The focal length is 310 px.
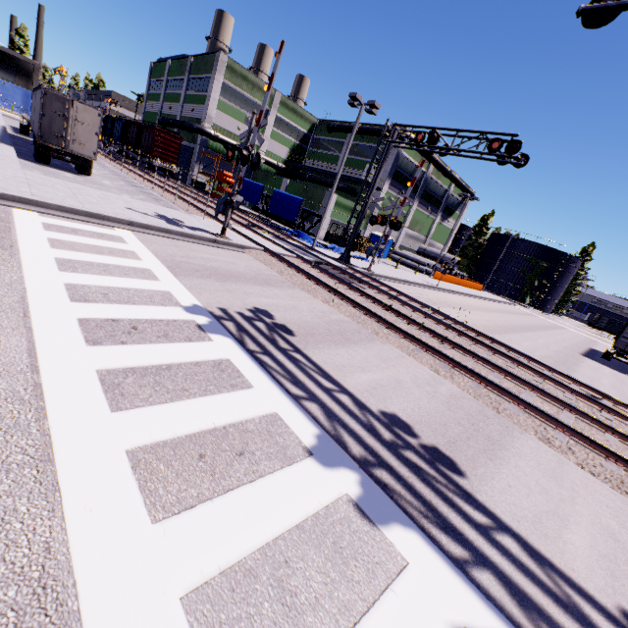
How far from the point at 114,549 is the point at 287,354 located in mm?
4099

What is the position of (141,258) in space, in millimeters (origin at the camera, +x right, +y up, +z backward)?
(-4606, 1483, -8398)

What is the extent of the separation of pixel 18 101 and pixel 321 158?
229 ft

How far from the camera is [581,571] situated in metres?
3.64

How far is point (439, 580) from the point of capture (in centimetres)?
293

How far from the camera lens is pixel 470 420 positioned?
630 centimetres

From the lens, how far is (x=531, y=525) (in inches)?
160

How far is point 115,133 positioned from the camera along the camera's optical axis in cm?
4556

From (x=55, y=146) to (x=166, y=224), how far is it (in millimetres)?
11734

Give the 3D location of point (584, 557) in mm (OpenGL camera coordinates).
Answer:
(3329, -3003, -3867)

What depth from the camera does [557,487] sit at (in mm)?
5148

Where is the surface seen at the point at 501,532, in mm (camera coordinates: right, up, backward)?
(2261, -2626, -3777)

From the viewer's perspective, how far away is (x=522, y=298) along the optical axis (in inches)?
2584

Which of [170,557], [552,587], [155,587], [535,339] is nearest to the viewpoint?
[155,587]

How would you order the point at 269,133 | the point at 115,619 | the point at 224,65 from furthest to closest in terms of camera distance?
the point at 269,133 → the point at 224,65 → the point at 115,619

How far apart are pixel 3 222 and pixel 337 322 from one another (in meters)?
8.51

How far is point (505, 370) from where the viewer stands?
9.69 m

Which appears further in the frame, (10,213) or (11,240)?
(10,213)

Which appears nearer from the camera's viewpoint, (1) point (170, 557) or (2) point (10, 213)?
(1) point (170, 557)

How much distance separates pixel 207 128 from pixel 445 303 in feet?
111

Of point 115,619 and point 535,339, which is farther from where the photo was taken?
point 535,339

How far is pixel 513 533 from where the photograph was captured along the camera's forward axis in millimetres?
3832

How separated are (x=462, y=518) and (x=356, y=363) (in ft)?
11.7
